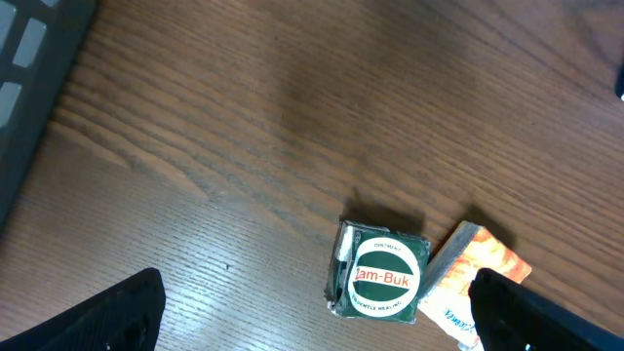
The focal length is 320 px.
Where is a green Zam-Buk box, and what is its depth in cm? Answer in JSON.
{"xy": [380, 257], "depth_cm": 21.4}
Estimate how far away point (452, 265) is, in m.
0.22
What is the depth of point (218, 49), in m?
0.23
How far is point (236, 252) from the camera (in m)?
0.23
